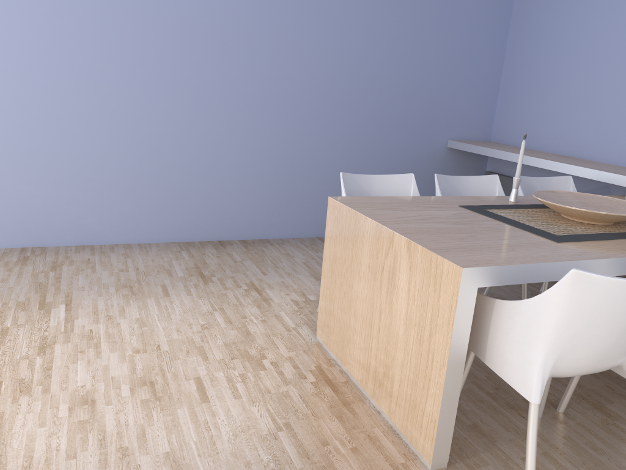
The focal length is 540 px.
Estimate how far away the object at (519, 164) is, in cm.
271.7
